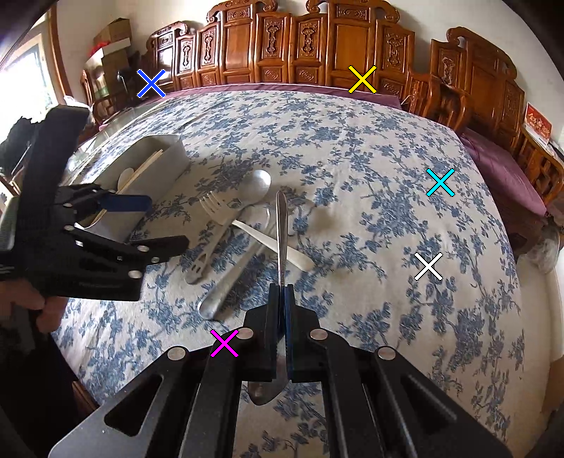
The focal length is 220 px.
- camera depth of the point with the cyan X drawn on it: 28.2 centimetres
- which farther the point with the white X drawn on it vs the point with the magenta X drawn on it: The point with the white X drawn on it
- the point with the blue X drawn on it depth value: 128.6 centimetres
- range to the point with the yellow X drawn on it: 89.2 centimetres
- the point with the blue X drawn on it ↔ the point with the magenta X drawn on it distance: 216.4 centimetres
